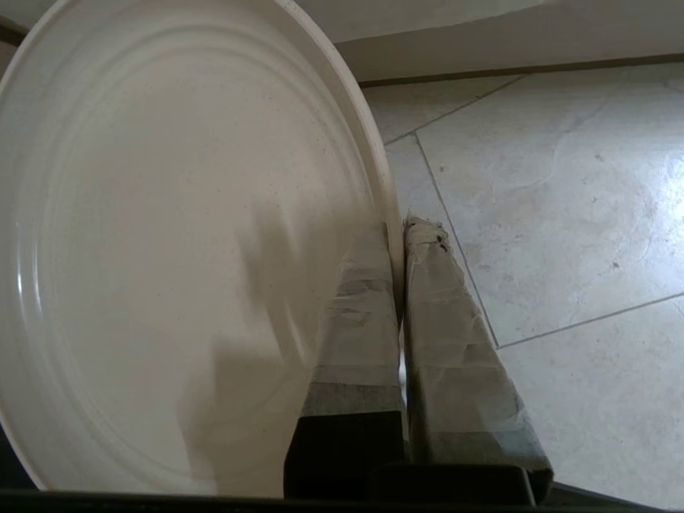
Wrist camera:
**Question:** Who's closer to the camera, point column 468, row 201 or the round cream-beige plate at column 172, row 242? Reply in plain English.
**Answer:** Comparing point column 468, row 201 and the round cream-beige plate at column 172, row 242, the smaller distance from the camera belongs to the round cream-beige plate at column 172, row 242.

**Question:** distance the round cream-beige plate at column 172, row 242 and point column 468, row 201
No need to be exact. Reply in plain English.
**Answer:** The Euclidean distance from the round cream-beige plate at column 172, row 242 to point column 468, row 201 measures 51 cm.

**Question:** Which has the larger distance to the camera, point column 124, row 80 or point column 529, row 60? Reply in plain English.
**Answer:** Comparing point column 124, row 80 with point column 529, row 60, the object at greater depth is point column 529, row 60.

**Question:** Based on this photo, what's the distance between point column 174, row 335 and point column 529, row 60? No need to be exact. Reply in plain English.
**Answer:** Between point column 174, row 335 and point column 529, row 60, the distance is 52 cm.

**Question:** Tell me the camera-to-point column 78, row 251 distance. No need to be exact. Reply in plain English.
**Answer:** The depth of point column 78, row 251 is 20 cm.

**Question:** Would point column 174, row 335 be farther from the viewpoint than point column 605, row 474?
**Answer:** Nope

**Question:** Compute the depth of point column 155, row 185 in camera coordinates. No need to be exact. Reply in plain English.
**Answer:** From where the picture was taken, point column 155, row 185 is about 19 cm away.

